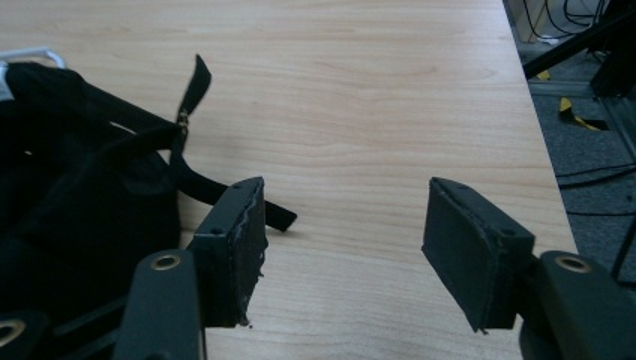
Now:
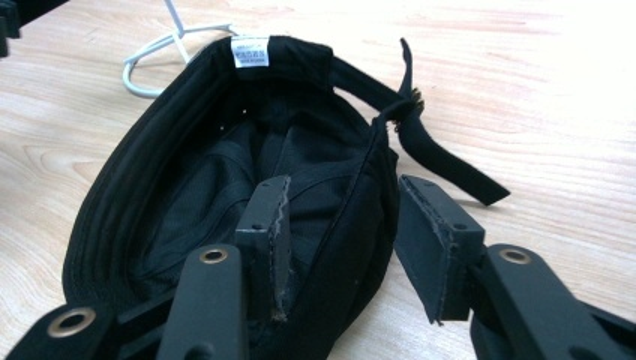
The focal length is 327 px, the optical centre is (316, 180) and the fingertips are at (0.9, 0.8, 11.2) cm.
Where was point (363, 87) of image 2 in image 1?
[124, 115]
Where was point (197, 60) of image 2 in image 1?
out of view
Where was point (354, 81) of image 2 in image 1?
[113, 109]
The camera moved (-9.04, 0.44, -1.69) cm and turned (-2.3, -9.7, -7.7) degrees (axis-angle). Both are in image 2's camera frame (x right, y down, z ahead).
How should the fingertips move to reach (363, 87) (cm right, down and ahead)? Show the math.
Same point in image 1: (124, 115)
Lens distortion: small
Without the rotation = (124, 115) rotated by (2.3, 9.7, 7.7) degrees = (201, 87)
Shift in x = 201 - 363 = -162 px
Pixels from centre = 201 - 316 = -115 px
Depth = (focal length * move right - pixels from centre * move ahead) / shift = (327 * (-9.04) - (-115) * (-1.69)) / (-162) = (-2956.08 - 194.35) / (-162) = -3150.43 / (-162) = 19.4 cm
Right of the camera = (x - centre x) * depth / focal length = (363 - 316) * 19.4 / 327 = 2.8 cm
Down from the camera = (y - centre y) * depth / focal length = (87 - 180) * 19.4 / 327 = -5.5 cm
From the fingertips = (right, down, depth) - fingertips = (2.8, -5.5, 19.4) - (0.9, 0.8, 11.2) = (1.9, -6.3, 8.2) cm
Is that point where the fingertips would close? no
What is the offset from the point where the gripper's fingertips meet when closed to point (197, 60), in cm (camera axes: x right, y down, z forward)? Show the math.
Same point in image 1: out of view, so can't triangulate
Estimated depth: about 22.1 cm
Right of the camera = (x - centre x) * depth / focal length = (197 - 316) * 22.1 / 327 = -8.0 cm
Down from the camera = (y - centre y) * depth / focal length = (60 - 180) * 22.1 / 327 = -8.1 cm
From the fingertips = (right, down, depth) - fingertips = (-8.0, -8.1, 22.1) - (0.9, 0.8, 11.2) = (-8.9, -8.9, 10.9) cm
Is that point where the fingertips would close? no
